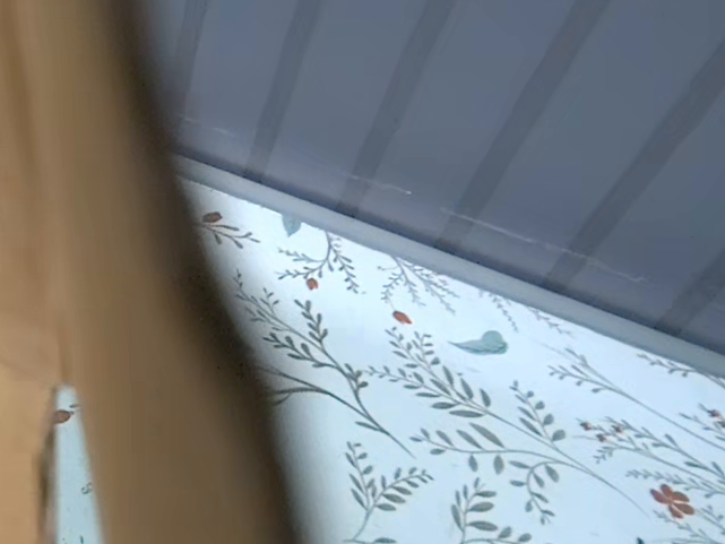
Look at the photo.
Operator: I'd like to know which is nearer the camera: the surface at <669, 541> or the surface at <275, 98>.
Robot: the surface at <669, 541>
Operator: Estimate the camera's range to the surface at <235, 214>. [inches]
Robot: ~16.5 inches
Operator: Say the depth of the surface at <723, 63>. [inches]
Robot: ~16.4 inches
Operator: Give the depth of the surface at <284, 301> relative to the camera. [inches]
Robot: ~15.2 inches
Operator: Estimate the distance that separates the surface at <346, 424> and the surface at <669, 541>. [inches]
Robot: ~5.0 inches
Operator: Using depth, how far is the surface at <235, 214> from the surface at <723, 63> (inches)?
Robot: ~8.1 inches
